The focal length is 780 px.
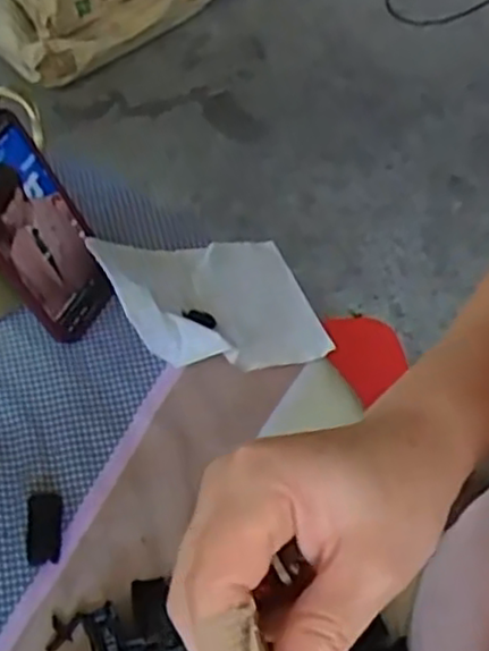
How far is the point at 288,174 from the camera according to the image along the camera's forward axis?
1858 millimetres

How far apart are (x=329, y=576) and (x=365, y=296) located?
1.433 meters

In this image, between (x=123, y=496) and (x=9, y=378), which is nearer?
(x=123, y=496)

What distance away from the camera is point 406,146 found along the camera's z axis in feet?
6.162

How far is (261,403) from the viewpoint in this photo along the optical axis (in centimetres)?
54.6

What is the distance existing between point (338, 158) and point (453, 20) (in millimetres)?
646

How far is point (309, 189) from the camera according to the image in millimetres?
1807

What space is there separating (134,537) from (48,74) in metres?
1.817

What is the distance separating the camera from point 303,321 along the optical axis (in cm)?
59.6

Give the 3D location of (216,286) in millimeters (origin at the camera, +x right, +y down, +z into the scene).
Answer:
(-22, -30, 612)

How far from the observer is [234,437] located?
1.743ft

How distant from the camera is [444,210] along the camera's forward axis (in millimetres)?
1778

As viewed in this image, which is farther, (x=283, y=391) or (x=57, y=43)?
(x=57, y=43)

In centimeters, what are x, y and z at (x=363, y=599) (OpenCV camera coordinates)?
(3.4, 7.9, 22.3)

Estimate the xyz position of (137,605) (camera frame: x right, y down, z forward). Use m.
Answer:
(-0.063, 0.166, 0.450)

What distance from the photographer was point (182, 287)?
0.600 meters

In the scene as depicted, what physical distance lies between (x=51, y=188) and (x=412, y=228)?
1.277 m

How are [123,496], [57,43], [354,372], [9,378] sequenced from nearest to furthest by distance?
[123,496] → [9,378] → [354,372] → [57,43]

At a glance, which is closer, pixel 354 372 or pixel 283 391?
pixel 283 391

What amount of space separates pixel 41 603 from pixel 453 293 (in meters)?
1.310

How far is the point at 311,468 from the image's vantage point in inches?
9.12

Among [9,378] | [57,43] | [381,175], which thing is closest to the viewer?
[9,378]

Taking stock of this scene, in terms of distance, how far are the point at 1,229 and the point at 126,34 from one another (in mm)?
1803
